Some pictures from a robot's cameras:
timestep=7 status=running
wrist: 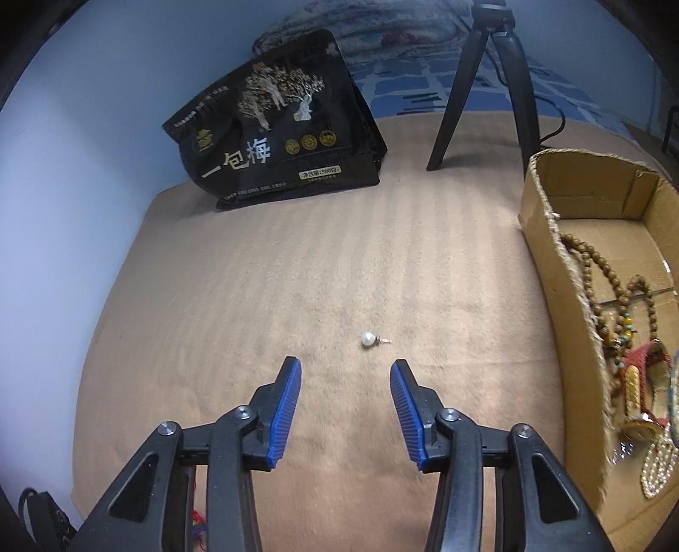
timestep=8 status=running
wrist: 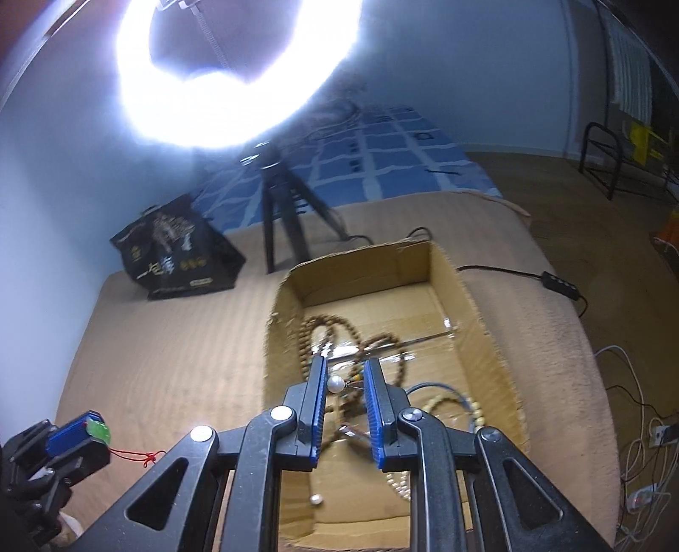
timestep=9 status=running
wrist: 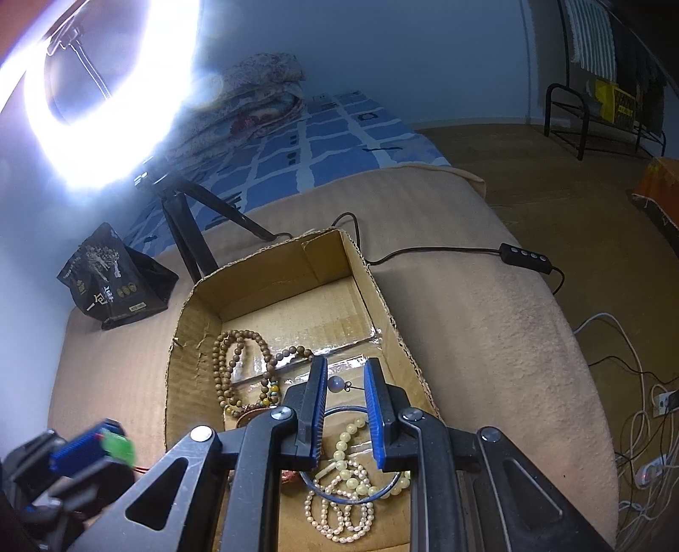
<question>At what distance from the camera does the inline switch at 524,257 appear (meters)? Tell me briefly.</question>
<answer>Roughly 0.224m.</answer>
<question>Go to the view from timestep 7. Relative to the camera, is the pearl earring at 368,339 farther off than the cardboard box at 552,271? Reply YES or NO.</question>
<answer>YES</answer>
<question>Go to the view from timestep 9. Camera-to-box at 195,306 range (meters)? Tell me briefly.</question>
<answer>The camera is 0.233m from the box at 195,306.</answer>
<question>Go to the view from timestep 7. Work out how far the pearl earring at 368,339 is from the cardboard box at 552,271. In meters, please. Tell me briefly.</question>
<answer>My estimate is 0.119m.</answer>
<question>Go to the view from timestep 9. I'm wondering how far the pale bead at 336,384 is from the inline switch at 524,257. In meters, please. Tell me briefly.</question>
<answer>approx 0.235m</answer>
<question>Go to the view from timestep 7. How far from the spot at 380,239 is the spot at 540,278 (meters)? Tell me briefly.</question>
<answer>Around 0.127m.</answer>
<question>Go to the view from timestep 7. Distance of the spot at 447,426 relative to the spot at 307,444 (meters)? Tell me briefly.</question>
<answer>0.106m or so.</answer>
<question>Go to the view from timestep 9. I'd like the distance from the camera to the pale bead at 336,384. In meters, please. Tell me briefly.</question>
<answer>It's about 0.122m away.</answer>
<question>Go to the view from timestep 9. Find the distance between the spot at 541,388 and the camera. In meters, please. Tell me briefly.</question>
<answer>0.152m, roughly.</answer>
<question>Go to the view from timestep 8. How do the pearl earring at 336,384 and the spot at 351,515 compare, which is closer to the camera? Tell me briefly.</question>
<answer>The pearl earring at 336,384, by the look of it.</answer>
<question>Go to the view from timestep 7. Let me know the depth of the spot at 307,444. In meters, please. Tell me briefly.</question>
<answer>That's 0.144m.</answer>
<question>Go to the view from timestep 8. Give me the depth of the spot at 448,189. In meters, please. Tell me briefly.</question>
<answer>Approximately 0.453m.</answer>
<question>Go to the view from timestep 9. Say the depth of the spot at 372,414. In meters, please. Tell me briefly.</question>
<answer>It's roughly 0.088m from the lens.</answer>
